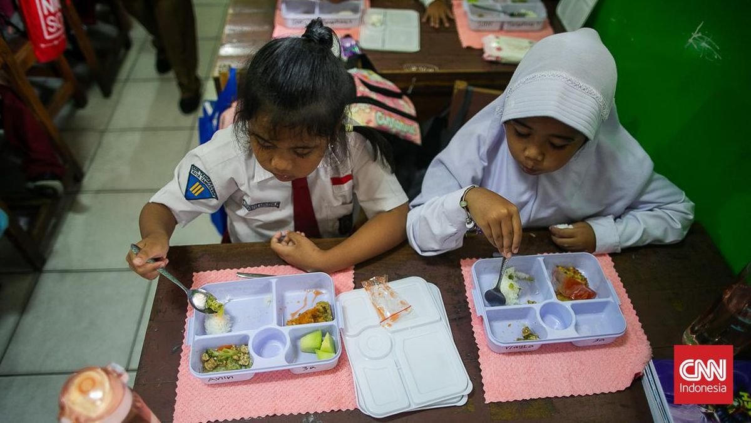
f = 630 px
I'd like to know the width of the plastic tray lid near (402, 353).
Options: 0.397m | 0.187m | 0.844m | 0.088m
0.187m
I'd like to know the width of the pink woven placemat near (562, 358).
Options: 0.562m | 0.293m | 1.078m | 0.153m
0.293m
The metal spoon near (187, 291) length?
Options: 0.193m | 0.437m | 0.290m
0.193m
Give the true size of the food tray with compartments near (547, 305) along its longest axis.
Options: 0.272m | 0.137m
0.272m
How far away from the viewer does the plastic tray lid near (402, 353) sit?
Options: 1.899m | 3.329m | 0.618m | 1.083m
1.083m
